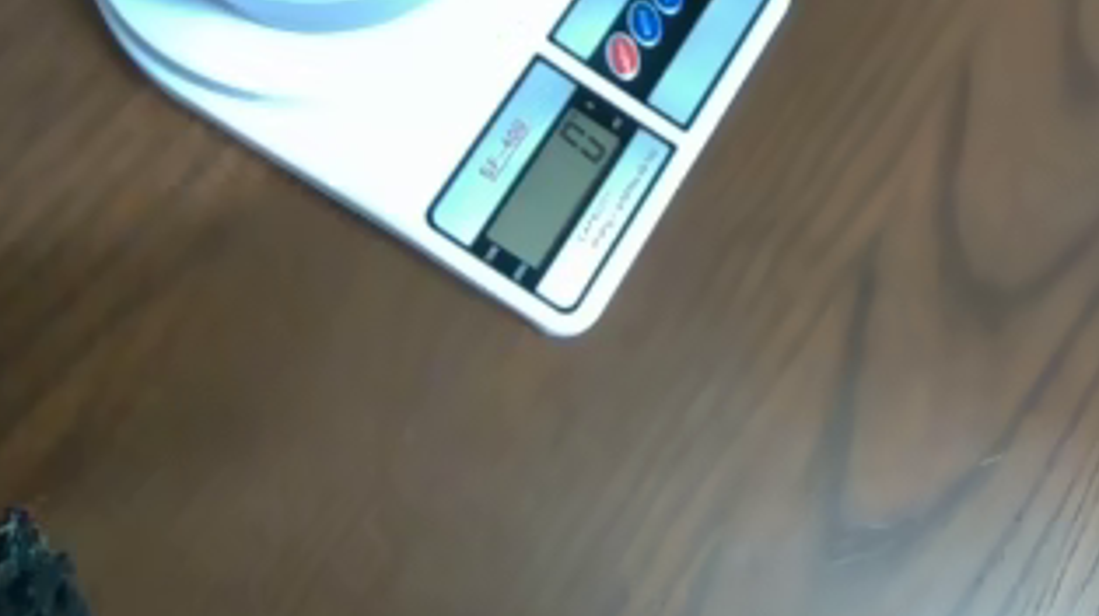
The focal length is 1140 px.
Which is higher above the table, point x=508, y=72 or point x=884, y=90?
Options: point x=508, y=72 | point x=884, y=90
point x=508, y=72
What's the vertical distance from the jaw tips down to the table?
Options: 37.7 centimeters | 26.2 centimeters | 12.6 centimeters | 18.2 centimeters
26.2 centimeters
